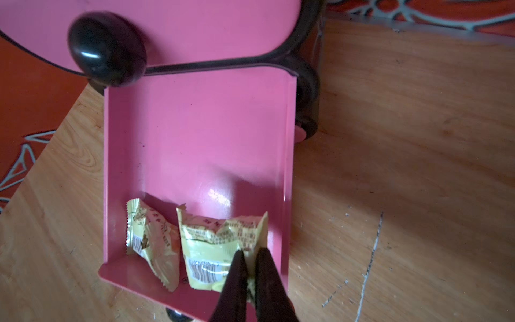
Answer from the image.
if the fingers only open to 40 millimetres, is the black knob @ (106, 47) too wide for them?
(A) Yes
(B) No
(B) No
With the yellow packet @ (153, 235) as the reference, is the black knob @ (106, 47) down or up on screen?
(A) down
(B) up
(B) up
left or right: which way must the black knob @ (106, 47) shift to be centred horizontally in the frame?
(A) right
(B) left
(A) right
camera-relative depth of the yellow packet @ (153, 235) versus the black knob @ (106, 47): farther or closer?
(A) farther
(B) closer
(A) farther
Centring the yellow packet @ (153, 235) horizontally in the frame: does it need to travel right or left?
(A) right
(B) left
(A) right
